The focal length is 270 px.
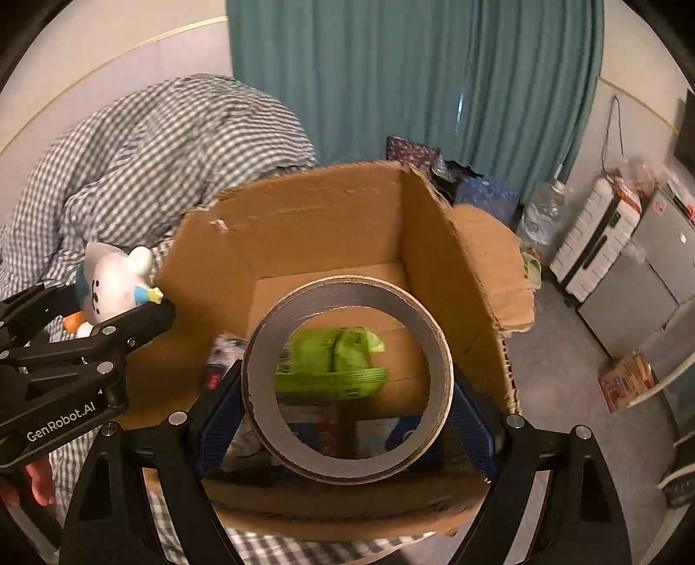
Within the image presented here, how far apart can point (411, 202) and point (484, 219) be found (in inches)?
4.19

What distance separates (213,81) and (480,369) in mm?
750

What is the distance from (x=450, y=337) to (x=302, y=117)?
4.987 feet

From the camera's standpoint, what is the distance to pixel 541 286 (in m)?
1.178

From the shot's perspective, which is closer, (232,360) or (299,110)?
(232,360)

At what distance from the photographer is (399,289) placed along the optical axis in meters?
0.105

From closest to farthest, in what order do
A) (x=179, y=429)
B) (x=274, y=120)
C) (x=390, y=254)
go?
(x=179, y=429)
(x=390, y=254)
(x=274, y=120)

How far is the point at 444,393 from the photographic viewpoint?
0.090 metres

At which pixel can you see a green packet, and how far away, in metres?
[335,363], 0.184 metres

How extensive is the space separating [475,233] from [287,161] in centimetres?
44.4

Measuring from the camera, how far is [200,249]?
271 mm

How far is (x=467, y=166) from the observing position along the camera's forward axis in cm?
186.8

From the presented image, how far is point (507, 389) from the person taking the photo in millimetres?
111

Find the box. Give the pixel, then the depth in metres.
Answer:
(322, 226), 0.313 metres

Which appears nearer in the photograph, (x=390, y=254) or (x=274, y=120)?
(x=390, y=254)

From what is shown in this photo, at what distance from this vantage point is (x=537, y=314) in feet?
3.517

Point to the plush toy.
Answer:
(111, 283)

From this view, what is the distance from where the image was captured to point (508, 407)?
105mm

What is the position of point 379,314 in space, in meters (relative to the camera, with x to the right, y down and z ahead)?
(0.038, 0.027, 0.316)

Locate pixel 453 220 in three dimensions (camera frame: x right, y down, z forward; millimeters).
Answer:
(77, -52, 180)
